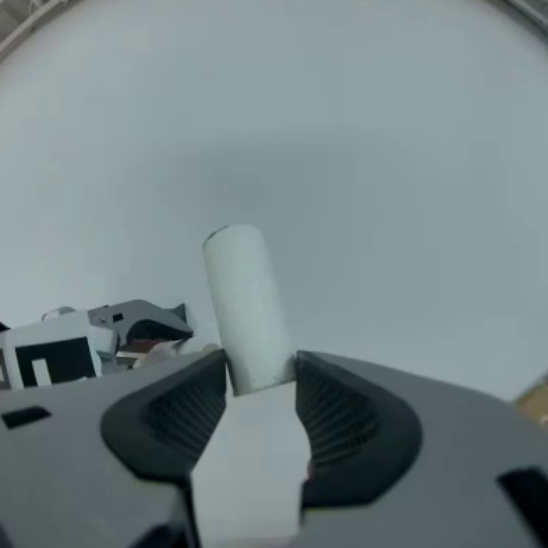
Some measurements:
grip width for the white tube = 1.5in.
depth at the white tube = 4.4in.
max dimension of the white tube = 3.7in.
